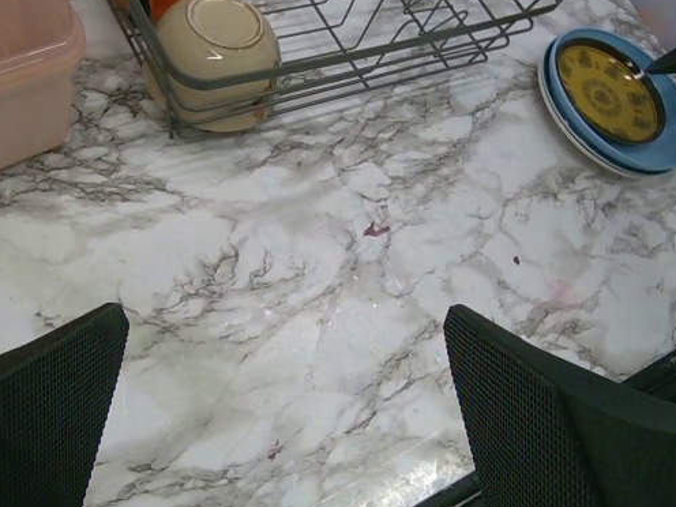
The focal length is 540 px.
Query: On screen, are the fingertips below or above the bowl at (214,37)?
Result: Below.
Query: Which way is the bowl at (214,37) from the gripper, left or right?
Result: Left.
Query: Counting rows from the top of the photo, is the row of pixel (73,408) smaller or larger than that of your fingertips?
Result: Larger.
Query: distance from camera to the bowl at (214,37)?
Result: 385 millimeters.
